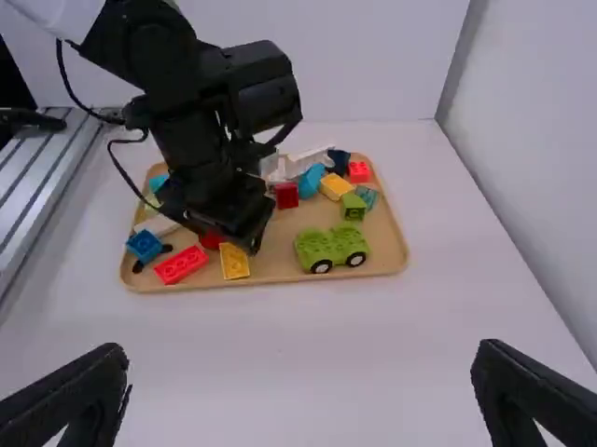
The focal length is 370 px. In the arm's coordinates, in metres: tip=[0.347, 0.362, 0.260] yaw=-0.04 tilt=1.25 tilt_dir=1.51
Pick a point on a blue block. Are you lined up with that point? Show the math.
Blue block: at (144, 245)
Spot straight below the gripper: below the image
Offset right in the image ≈ -0.192 m
Offset up in the image ≈ 0.280 m
Image right, in the arm's axes = (cos(yaw), sin(yaw)) = (cos(-0.04), sin(-0.04)) = (0.999, -0.040)
Image up, in the arm's axes = (-sin(yaw), cos(yaw)) = (0.040, 0.999)
Move = offset right × image right + offset up × image up = -0.192 × (0.999, -0.040) + 0.280 × (0.040, 0.999) = (-0.181, 0.287) m
Target = tip + move = (0.347, 0.362) + (-0.181, 0.287) = (0.166, 0.649) m
Length of the move = √((-0.181)² + 0.287²) = 0.339 m
Lined up (within 0.02 m)? 0.339 ≥ 0.02, so no
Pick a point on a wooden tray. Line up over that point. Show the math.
Wooden tray: at (391, 266)
Spot straight below the gripper: below the image
Offset right in the image ≈ 0.133 m
Offset up in the image ≈ 0.272 m
Image right, in the arm's axes = (cos(yaw), sin(yaw)) = (cos(-0.04), sin(-0.04)) = (0.999, -0.040)
Image up, in the arm's axes = (-sin(yaw), cos(yaw)) = (0.040, 0.999)
Move = offset right × image right + offset up × image up = 0.133 × (0.999, -0.040) + 0.272 × (0.040, 0.999) = (0.144, 0.266) m
Target = tip + move = (0.347, 0.362) + (0.144, 0.266) = (0.491, 0.628) m
Length of the move = √(0.144² + 0.266²) = 0.302 m
Already lined up (within 0.02 m)? 0.302 ≥ 0.02, so no
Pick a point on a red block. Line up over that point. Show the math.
Red block: at (180, 264)
Spot straight below the gripper: below the image
Offset right in the image ≈ -0.143 m
Offset up in the image ≈ 0.259 m
Image right, in the arm's axes = (cos(yaw), sin(yaw)) = (cos(-0.04), sin(-0.04)) = (0.999, -0.040)
Image up, in the arm's axes = (-sin(yaw), cos(yaw)) = (0.040, 0.999)
Move = offset right × image right + offset up × image up = -0.143 × (0.999, -0.040) + 0.259 × (0.040, 0.999) = (-0.132, 0.264) m
Target = tip + move = (0.347, 0.362) + (-0.132, 0.264) = (0.215, 0.626) m
Length of the move = √((-0.132)² + 0.264²) = 0.295 m
Already lined up (within 0.02 m)? 0.295 ≥ 0.02, so no
